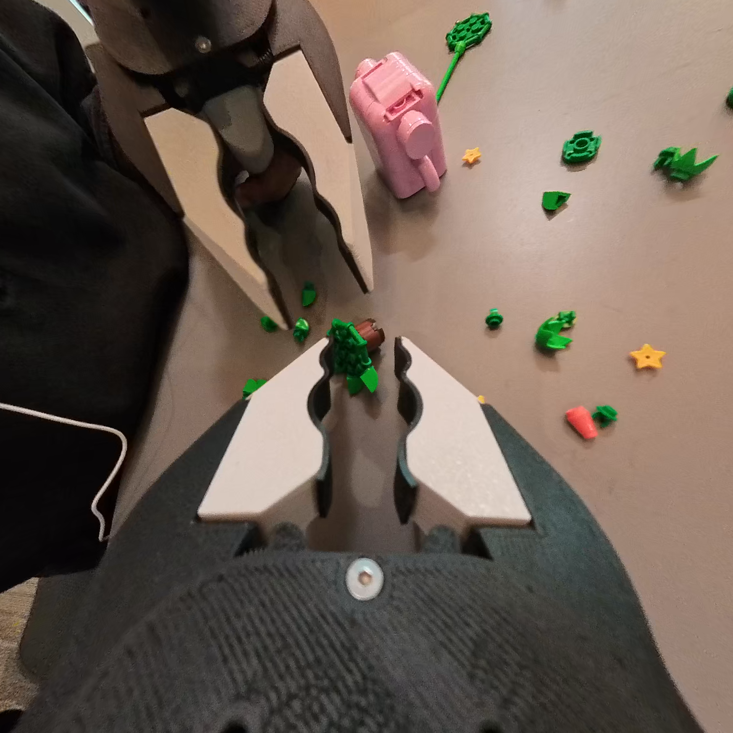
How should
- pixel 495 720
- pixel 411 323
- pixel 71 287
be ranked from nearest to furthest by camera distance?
1. pixel 495 720
2. pixel 411 323
3. pixel 71 287

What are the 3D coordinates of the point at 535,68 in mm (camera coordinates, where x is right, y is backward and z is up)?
(100, -183, 177)

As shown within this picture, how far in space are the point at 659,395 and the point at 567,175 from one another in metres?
0.115

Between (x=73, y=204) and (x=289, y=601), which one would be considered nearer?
(x=289, y=601)

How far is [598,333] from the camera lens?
0.129 meters

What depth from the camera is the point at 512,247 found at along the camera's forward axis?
155mm

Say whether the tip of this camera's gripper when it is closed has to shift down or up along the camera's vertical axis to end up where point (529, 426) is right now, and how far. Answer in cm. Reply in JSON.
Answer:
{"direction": "down", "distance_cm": 3.9}

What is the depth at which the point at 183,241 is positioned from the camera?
265mm

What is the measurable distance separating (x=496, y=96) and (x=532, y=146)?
0.050m

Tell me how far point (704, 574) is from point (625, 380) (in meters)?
0.065

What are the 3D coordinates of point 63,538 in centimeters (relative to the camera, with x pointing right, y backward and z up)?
(-18.5, -18.8, -10.5)

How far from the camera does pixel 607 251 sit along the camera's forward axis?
0.137m

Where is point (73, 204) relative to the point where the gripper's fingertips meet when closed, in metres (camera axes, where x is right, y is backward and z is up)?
(-0.205, -0.063, 0.099)

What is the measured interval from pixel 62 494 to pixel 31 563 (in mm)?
39

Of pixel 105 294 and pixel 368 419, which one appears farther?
pixel 105 294

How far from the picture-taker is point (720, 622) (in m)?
0.093

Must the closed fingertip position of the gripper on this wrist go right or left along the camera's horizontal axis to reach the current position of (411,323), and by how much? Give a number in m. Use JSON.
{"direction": "right", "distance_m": 0.024}

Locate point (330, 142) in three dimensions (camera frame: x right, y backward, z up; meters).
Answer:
(-0.016, -0.135, 0.098)

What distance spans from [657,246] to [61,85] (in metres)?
0.431

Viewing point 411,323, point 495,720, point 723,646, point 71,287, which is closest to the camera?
point 495,720

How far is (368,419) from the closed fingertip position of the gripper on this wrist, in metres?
0.042

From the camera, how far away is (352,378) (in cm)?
15.7

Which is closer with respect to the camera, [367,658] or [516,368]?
[367,658]

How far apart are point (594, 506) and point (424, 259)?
0.136 m

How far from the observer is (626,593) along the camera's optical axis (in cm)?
5.2

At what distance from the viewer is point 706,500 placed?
10.2 centimetres

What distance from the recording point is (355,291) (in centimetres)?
18.4
